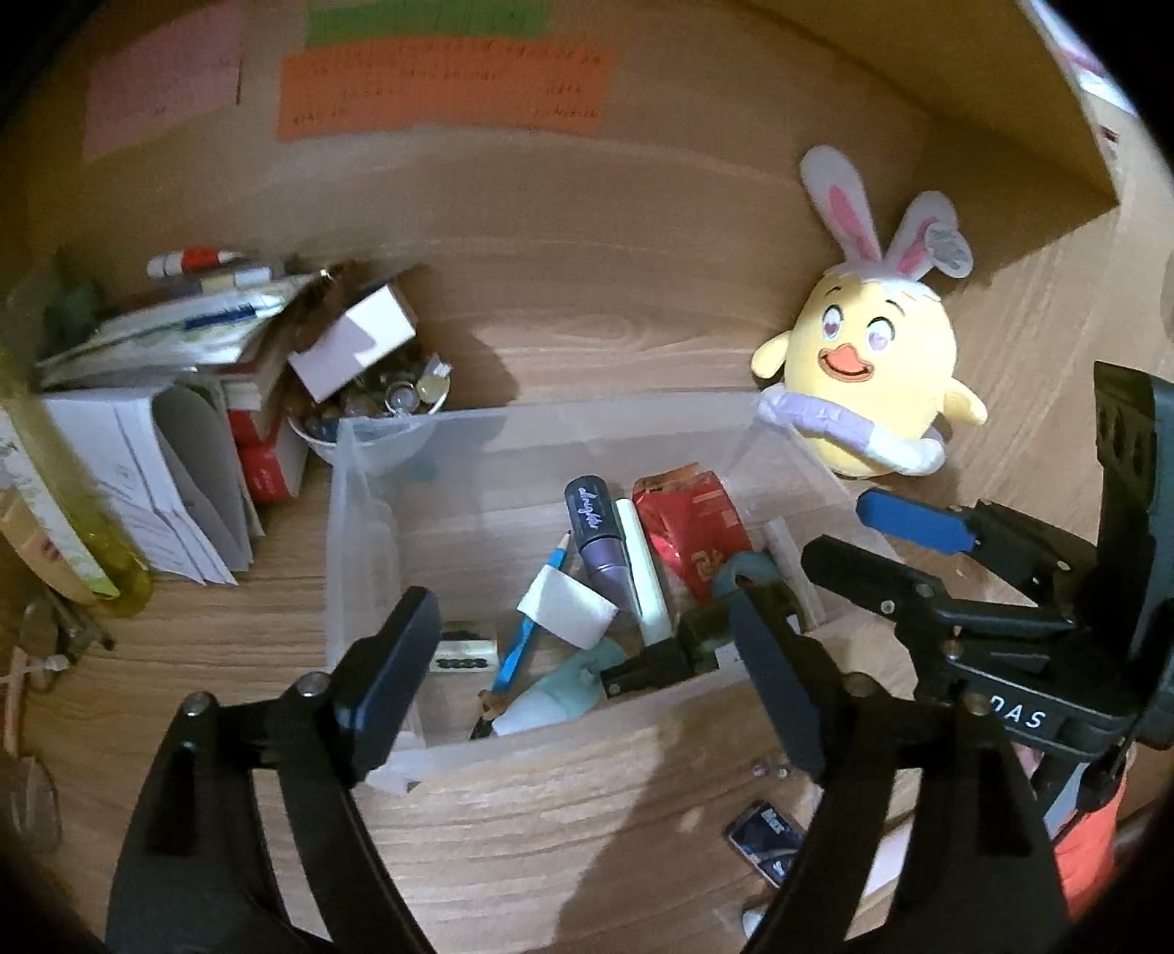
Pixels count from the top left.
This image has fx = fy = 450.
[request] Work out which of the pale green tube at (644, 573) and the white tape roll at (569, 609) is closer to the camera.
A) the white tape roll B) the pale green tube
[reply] A
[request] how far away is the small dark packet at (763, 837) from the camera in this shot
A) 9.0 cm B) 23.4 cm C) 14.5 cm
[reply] C
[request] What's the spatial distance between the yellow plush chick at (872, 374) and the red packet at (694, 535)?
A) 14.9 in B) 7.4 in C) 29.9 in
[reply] B
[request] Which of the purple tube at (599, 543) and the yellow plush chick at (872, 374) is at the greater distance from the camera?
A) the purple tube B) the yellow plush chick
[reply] B
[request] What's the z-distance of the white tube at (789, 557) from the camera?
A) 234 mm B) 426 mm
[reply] A
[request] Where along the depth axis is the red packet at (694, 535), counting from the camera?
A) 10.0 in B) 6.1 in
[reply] A
